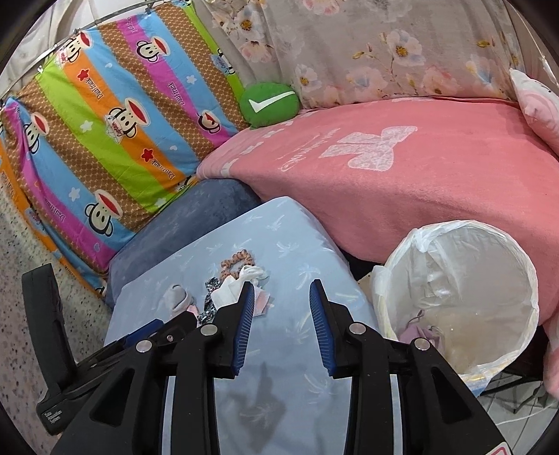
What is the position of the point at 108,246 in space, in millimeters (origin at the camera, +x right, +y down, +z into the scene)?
(-843, 82, 828)

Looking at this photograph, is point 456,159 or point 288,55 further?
point 288,55

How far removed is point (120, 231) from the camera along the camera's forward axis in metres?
0.872

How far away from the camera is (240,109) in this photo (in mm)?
1197

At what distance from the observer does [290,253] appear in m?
0.397

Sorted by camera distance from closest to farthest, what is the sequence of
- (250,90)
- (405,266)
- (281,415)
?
1. (281,415)
2. (405,266)
3. (250,90)

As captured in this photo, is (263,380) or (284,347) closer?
(263,380)

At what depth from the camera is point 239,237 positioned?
51.2cm

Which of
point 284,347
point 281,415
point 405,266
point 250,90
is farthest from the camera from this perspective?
point 250,90

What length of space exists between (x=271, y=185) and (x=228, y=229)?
0.211 meters

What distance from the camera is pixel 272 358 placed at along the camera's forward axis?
0.252m

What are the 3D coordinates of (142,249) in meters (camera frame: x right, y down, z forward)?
(-0.559, 0.084, 0.760)

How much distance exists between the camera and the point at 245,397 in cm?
21.7

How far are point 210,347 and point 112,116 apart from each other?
1.123 metres

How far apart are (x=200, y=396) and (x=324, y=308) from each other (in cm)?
6.5

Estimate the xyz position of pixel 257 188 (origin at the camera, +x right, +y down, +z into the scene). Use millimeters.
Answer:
(-80, -141, 784)

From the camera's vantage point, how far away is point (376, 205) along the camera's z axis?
0.412 metres

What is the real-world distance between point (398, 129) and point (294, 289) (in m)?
0.534

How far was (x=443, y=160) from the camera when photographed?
0.344 meters

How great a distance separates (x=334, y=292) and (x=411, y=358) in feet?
0.802

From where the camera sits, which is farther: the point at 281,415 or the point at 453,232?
the point at 453,232

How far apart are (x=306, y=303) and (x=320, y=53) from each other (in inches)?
42.94

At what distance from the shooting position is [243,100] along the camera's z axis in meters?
1.162
